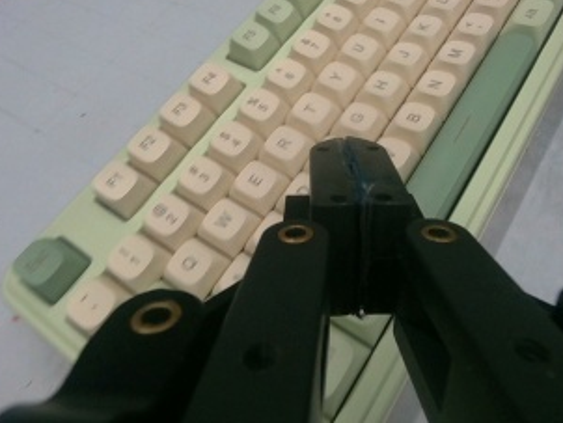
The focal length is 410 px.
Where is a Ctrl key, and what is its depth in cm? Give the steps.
Location: (49, 265)
Edge pixels: (31, 244), (70, 284)
Apparent span = √((70 - 31)² + (284 - 244)²) = 56 px
Physical span ≈ 1.9 cm
Depth = focal length · physical span / apparent span = 410 · 1.9 / 56 = 13.9 cm
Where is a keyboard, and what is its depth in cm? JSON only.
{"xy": [405, 62], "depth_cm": 16.7}
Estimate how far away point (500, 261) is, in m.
0.152
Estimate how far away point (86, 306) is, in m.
0.132
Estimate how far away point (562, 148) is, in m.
0.170
